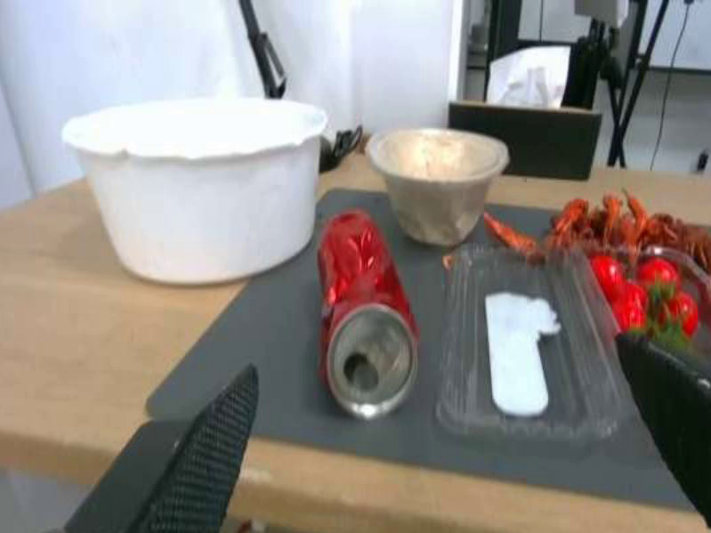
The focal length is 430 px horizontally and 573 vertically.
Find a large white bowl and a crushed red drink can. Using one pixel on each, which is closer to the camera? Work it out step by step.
Large white bowl: at (204, 183), depth ≈ 33.5 cm
Crushed red drink can: at (370, 335), depth ≈ 24.8 cm
Depths: 24.8 < 33.5
Closer to the camera: crushed red drink can
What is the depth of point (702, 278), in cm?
34.6
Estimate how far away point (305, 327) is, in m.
0.337
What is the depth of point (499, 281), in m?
0.385
